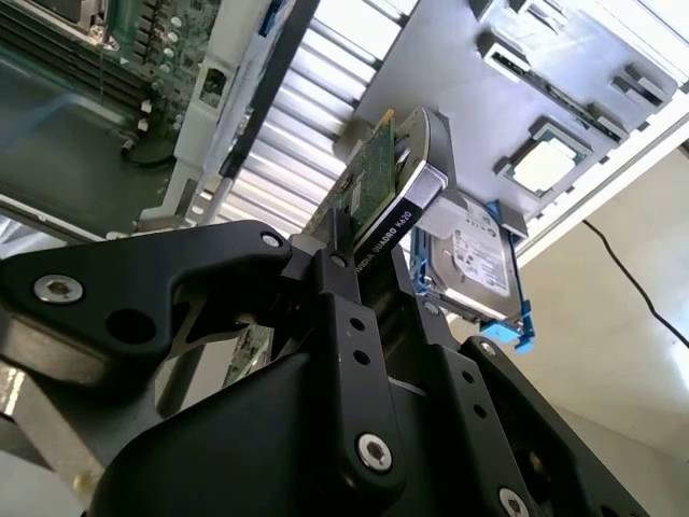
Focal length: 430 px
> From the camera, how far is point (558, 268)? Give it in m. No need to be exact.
1.63
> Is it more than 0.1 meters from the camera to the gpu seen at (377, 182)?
Yes
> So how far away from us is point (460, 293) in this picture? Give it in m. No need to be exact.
0.33
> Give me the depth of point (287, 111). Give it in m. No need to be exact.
0.40
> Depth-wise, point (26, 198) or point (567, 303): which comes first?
point (26, 198)
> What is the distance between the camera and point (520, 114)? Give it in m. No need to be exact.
0.37
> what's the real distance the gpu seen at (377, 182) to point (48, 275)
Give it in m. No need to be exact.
0.10
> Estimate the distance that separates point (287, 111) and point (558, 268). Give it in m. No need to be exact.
1.52
